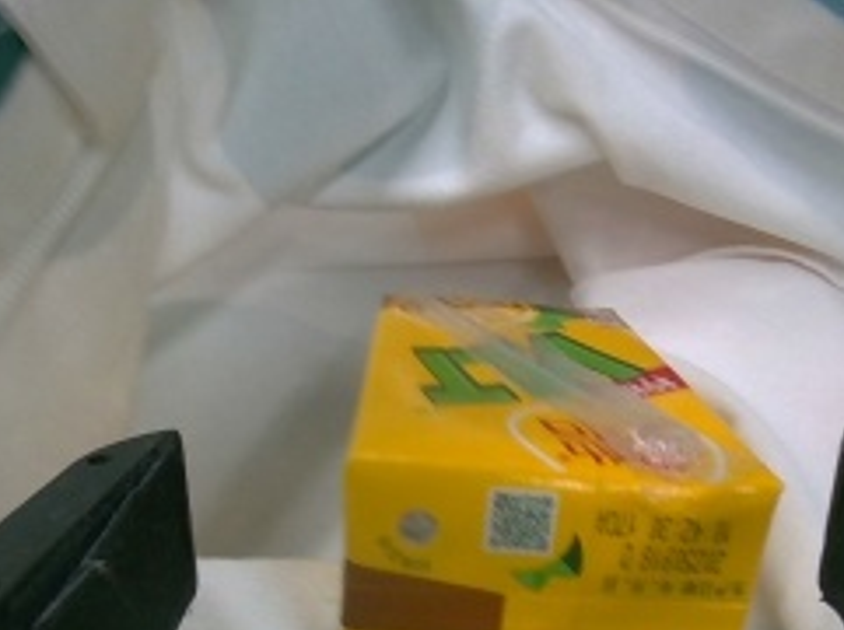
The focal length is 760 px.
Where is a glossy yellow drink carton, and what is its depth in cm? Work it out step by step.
Pixel: (555, 561)
Edge pixels: (347, 490), (770, 507)
Span in pixels = √((770 − 347)² + (507 − 490)²) = 423 px
Physical span ≈ 5.7 cm
Distance from the camera = focal length × physical span ÷ span in pixels = 760 × 5.7 ÷ 423 = 10.2 cm
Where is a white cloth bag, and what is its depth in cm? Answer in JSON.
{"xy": [96, 253], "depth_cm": 14.4}
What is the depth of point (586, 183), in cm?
22.2
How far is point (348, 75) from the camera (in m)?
0.199
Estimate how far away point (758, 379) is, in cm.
20.8
